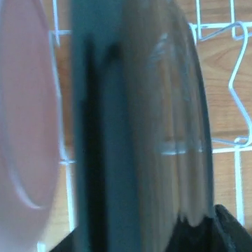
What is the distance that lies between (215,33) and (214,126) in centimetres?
8.7

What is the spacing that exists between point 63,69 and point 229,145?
16.9 centimetres

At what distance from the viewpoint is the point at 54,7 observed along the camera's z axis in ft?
0.846

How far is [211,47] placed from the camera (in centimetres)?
24.7

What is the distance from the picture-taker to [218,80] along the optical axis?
0.248 metres

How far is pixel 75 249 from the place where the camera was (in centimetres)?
6.2

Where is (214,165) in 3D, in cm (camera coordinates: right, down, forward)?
(8.3, 3.7, 25.0)

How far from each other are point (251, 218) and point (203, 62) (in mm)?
155

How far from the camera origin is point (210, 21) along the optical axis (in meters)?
0.246

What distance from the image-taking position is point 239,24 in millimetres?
243

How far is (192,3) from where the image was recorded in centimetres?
24.7

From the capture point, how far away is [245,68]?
245 millimetres

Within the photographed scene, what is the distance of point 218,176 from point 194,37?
5.19 inches

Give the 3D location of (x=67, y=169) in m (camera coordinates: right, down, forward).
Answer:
(-0.053, 0.040, 0.262)

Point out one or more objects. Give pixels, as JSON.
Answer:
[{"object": "dark-rimmed plate", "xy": [141, 130]}]
